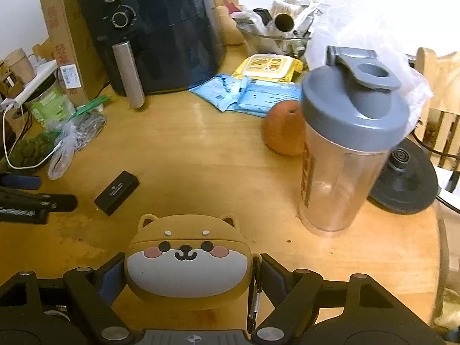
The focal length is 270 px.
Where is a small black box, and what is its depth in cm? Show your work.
Position in the image: (123, 186)
Edge pixels: (101, 209), (133, 175)
Apparent size = √((133 − 101)² + (209 − 175)²) = 47 px
True size ≈ 6.9 cm
Distance = focal length × true size / apparent size = 270 × 6.9 / 47 = 39.6 cm
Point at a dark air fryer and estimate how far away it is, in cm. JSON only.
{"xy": [156, 6], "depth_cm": 37.3}
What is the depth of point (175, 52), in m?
0.450
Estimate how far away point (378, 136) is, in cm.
14.1
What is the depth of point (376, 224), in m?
0.268
